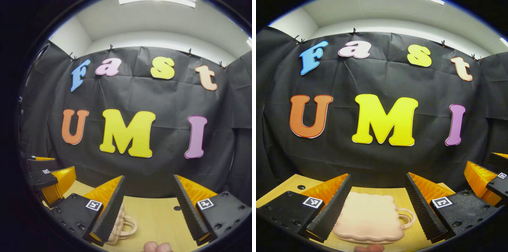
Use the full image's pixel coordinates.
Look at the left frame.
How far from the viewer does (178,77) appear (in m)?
0.773

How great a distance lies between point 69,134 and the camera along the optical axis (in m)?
0.915

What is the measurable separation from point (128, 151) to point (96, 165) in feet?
0.952

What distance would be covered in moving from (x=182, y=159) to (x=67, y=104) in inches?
43.29

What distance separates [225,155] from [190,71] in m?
0.863

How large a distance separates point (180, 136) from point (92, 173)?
72.6 cm

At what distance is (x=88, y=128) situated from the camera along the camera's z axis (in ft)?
2.837

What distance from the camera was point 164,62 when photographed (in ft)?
2.641

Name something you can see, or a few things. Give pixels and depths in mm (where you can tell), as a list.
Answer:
- suitcase (126, 226)
- table (155, 217): 454 mm

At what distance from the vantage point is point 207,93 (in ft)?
2.315

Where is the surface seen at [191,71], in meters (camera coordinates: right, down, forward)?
(0.525, -0.551, 0.768)

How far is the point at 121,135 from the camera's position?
0.773 metres

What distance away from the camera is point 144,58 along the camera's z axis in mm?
827

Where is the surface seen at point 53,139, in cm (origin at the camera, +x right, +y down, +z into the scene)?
(-72.8, 12.1, 97.1)

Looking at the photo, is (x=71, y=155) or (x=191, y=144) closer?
(x=191, y=144)

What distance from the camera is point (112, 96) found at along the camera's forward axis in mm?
831

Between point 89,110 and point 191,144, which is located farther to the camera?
point 89,110
